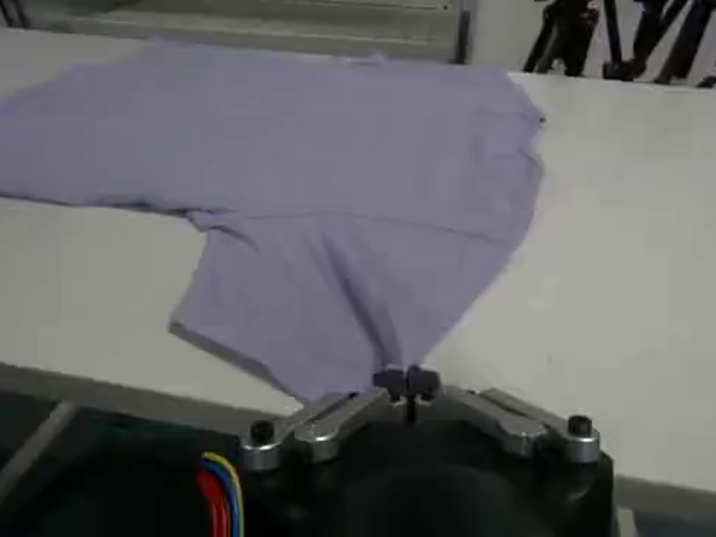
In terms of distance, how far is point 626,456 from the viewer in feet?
0.648

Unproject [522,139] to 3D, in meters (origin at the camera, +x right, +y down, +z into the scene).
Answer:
(0.159, -0.124, 0.456)

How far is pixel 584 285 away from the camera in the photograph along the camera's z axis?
0.948 ft

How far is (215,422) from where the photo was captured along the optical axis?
0.233m

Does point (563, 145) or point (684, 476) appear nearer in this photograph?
point (684, 476)

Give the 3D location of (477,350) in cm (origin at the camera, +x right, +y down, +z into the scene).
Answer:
(6.3, 4.3, 24.8)

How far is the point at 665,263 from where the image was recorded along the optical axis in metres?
0.307

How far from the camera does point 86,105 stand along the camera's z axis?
20.10 inches

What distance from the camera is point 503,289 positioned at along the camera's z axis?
0.287 m

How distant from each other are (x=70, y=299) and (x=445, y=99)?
1.373 ft

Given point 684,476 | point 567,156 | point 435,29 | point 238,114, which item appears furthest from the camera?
point 435,29

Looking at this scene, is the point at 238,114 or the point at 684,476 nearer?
the point at 684,476

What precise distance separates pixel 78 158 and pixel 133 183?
0.073m

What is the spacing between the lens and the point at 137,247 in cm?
32.1

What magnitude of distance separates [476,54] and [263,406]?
4.378ft

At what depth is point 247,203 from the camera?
35.9cm

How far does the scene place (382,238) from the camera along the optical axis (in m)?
0.325

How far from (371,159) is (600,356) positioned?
0.251 metres

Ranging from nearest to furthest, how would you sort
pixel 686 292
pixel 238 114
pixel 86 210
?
pixel 686 292 → pixel 86 210 → pixel 238 114

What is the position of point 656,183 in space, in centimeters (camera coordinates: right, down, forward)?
(25.6, -7.3, 39.5)

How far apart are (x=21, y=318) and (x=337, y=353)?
6.73 inches

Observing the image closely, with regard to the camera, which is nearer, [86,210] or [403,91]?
[86,210]

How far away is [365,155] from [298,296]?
18.7cm
